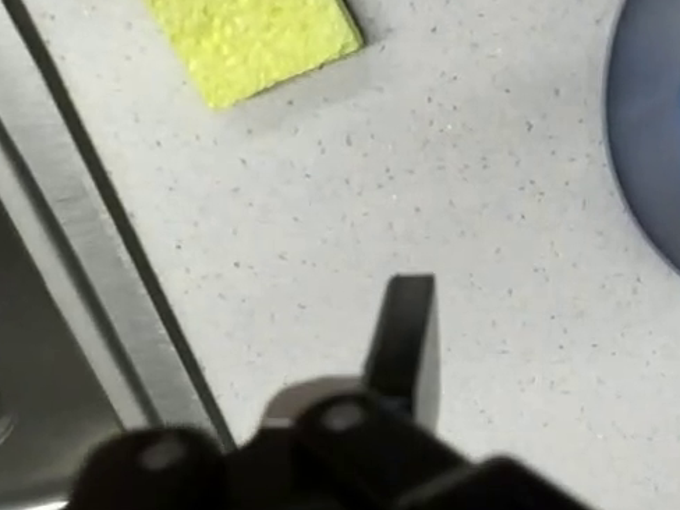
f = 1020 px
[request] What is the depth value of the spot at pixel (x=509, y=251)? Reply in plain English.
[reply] 0.485 m.
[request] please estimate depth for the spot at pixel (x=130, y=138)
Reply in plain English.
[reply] Roughly 0.467 m from the viewpoint.
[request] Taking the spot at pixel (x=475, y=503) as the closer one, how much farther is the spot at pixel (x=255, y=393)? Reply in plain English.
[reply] Roughly 0.445 m farther from the camera.
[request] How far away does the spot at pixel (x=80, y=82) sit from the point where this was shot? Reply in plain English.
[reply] It's 0.456 m away.
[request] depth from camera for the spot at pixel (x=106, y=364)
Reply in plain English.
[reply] That's 0.529 m.
